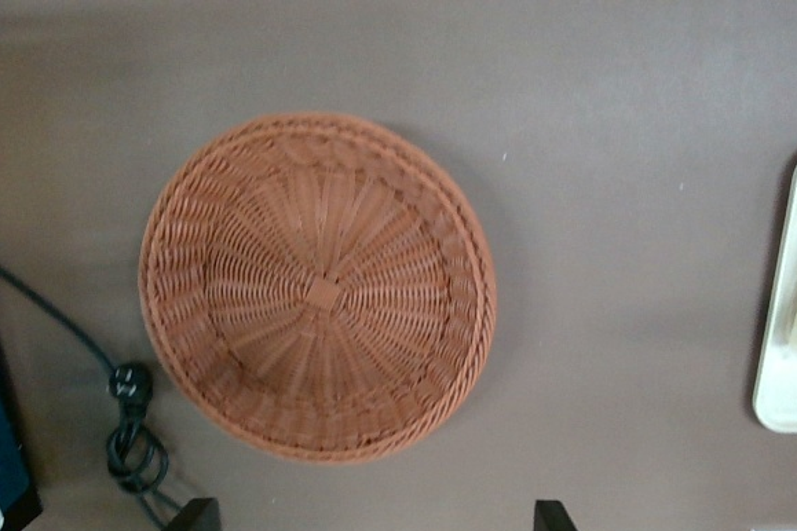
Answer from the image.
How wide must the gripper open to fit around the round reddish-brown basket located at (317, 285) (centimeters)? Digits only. 28.7
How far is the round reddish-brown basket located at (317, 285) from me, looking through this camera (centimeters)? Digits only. 46.7
